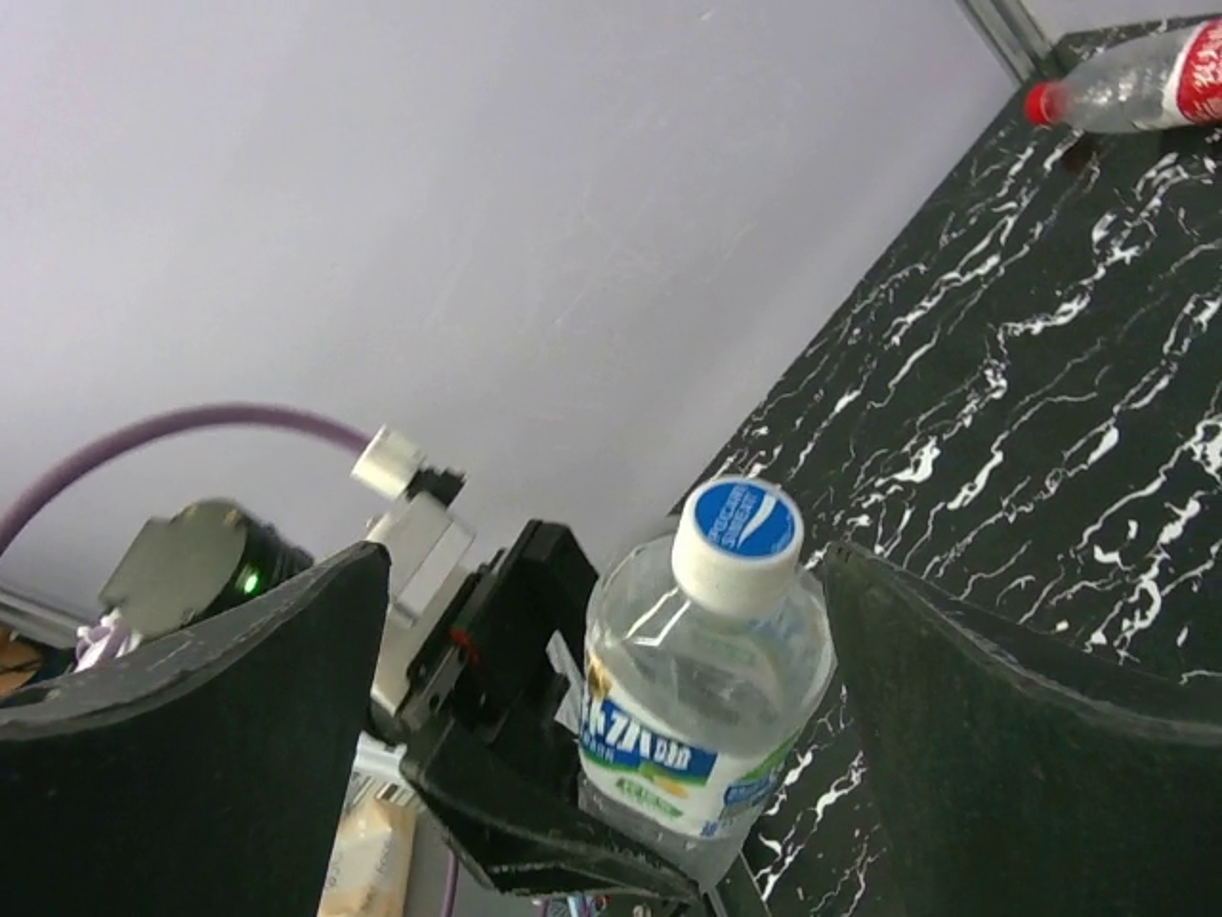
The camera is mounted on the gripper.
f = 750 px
If someone wrote a minus sign in front of their answer for the length of the bottle at pixel [711, 660] minus the length of the blue-white label at pixel [745, 520], did they err?
yes

If a claw at its widest opening fit the blue-white label at pixel [745, 520] with no room to spare, could it pick up the bottle at pixel [711, 660]?
no

